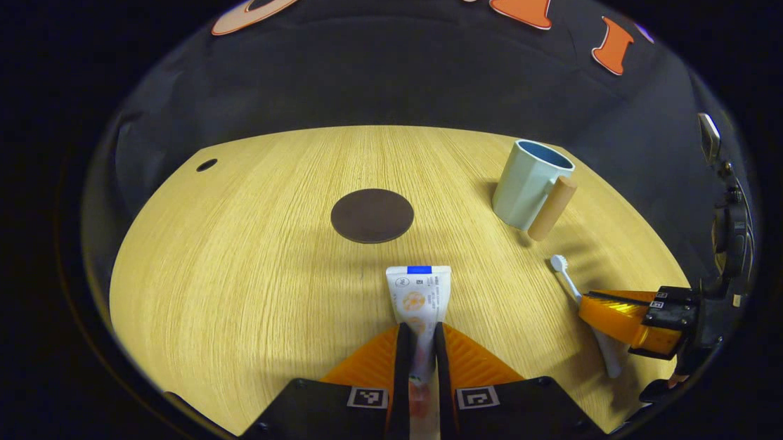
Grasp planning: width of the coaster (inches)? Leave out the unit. 3.7
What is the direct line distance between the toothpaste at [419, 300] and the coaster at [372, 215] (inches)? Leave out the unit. 5.6
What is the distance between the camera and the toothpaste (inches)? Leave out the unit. 5.3
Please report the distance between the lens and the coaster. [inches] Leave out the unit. 9.7
